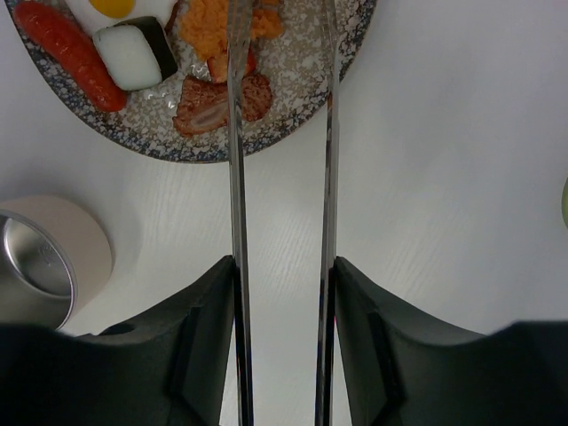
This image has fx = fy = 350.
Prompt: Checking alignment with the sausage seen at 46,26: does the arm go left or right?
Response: Left

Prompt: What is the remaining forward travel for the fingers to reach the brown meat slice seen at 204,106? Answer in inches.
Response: 6.1 in

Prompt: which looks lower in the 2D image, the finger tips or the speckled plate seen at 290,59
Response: The finger tips

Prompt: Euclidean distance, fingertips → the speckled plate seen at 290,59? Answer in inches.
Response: 7.0 in

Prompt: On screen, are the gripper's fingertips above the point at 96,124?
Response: No

